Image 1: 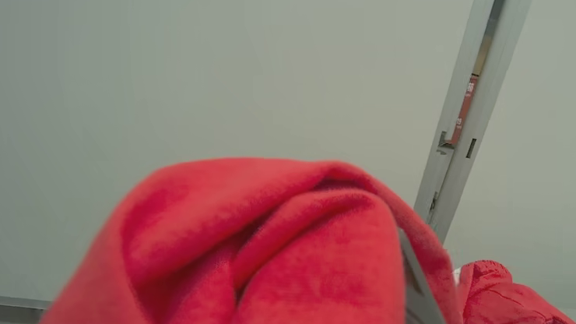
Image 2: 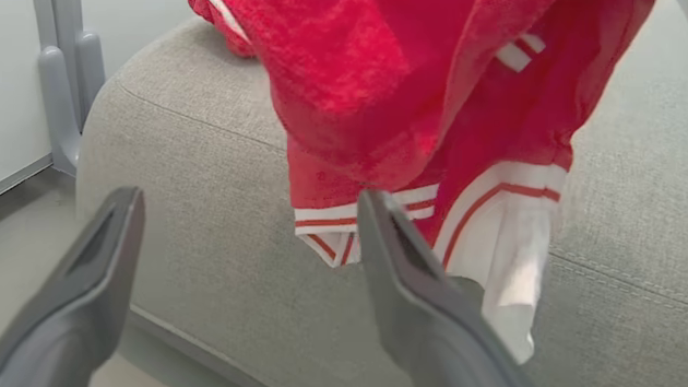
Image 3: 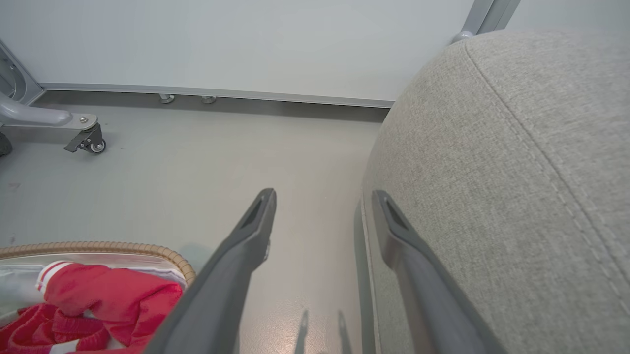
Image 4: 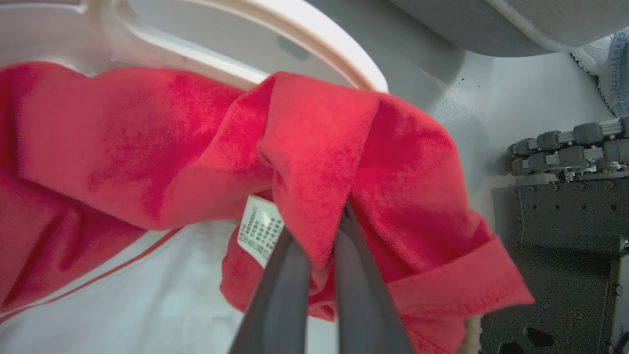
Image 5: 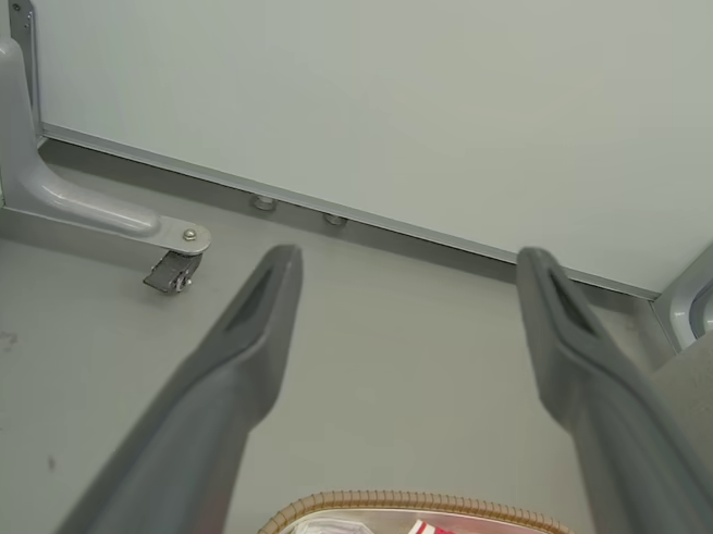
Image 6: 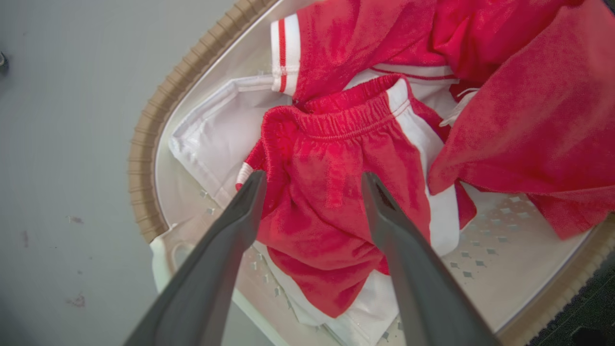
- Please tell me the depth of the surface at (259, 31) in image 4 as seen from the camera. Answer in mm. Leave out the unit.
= 262
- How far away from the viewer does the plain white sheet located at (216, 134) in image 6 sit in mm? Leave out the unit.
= 162
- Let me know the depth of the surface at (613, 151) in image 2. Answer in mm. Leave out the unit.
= 420
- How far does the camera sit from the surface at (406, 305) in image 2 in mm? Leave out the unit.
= 88
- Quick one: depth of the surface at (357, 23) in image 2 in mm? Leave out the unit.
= 164
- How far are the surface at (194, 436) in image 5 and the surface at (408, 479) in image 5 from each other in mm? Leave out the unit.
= 566
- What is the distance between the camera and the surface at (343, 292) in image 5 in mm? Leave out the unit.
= 748
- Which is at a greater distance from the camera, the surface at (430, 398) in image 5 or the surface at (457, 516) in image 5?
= surface at (430, 398) in image 5
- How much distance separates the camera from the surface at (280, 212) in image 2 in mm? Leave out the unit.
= 388
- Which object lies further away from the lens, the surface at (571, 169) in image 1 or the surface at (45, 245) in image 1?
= surface at (45, 245) in image 1
